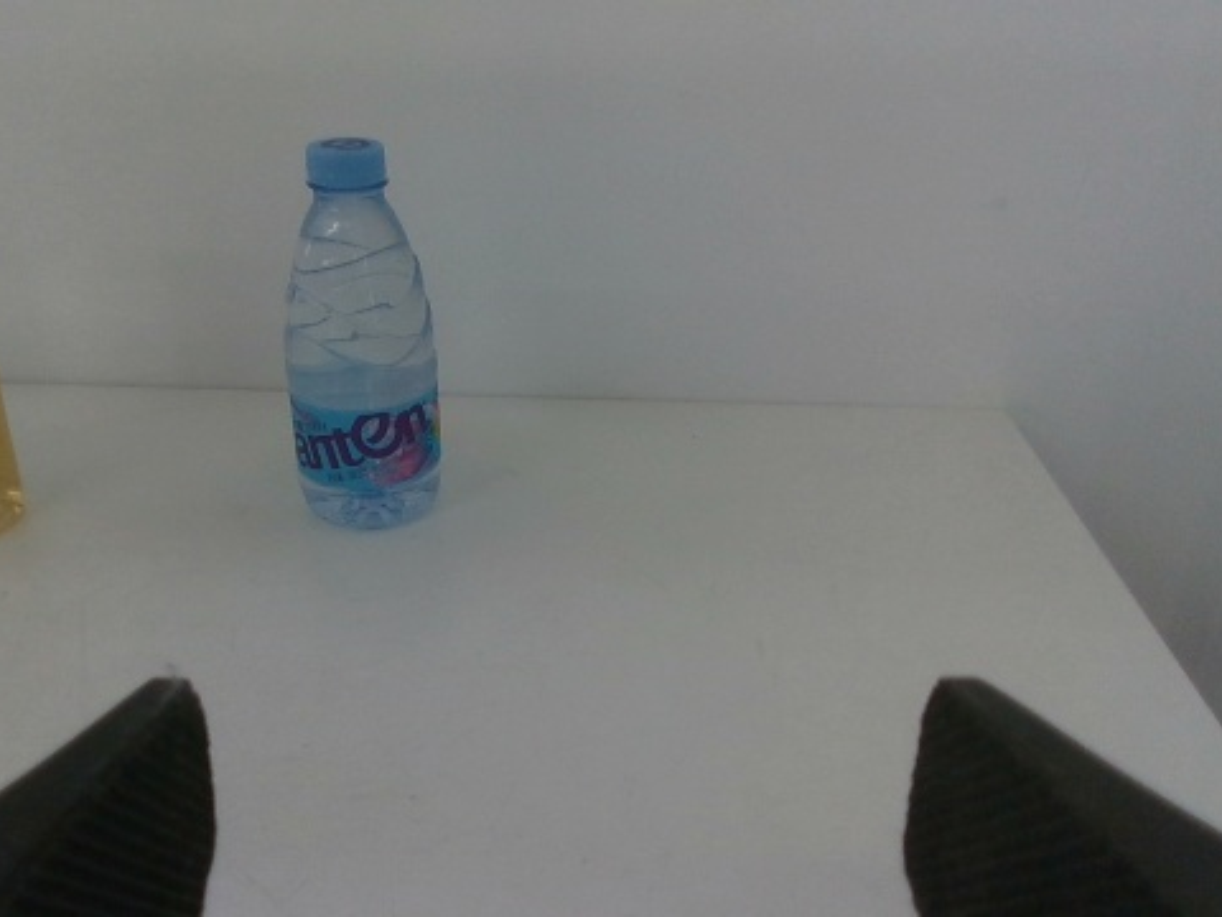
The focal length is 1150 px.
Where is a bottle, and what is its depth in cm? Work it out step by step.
Location: (362, 368)
Edges: (335, 138), (379, 525)
Apparent size = sqrt((379 - 335)**2 + (525 - 138)**2) = 389 px
Real size ~ 16.7 cm
Distance from the camera = focal length * real size / apparent size = 1150 * 16.7 / 389 = 49.4 cm
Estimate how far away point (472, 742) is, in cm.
38.9
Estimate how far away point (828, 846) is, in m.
0.346
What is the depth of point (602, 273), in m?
0.613
